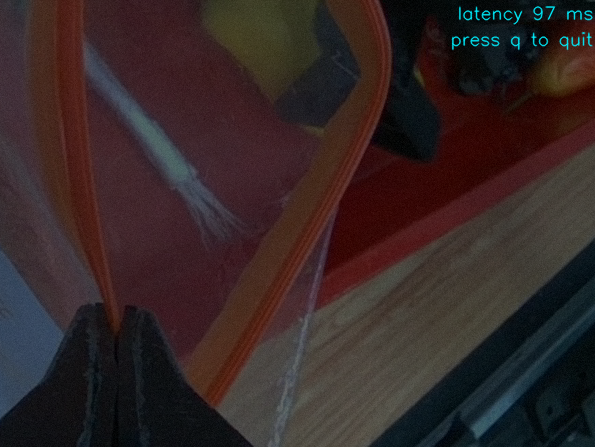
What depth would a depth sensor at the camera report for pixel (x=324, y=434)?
19.6 inches.
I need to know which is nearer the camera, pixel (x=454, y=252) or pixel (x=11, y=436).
Pixel (x=11, y=436).
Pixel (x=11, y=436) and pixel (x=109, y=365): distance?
1.1 inches.
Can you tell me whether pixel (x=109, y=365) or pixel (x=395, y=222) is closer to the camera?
Pixel (x=109, y=365).
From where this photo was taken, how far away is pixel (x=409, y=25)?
13.2 inches.
